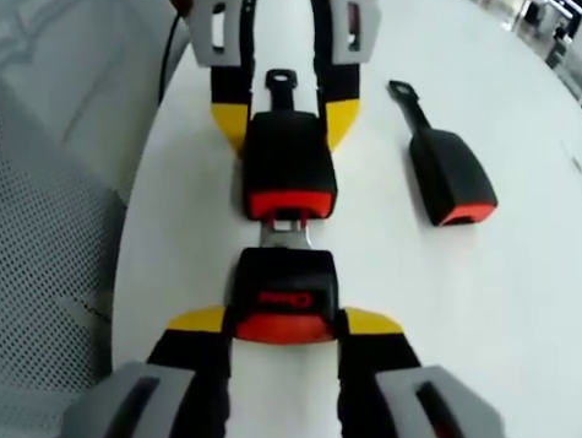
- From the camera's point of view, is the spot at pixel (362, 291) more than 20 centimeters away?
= no
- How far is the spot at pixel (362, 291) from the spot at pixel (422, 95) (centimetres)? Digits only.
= 20.8
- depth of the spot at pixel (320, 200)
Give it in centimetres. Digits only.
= 13.4
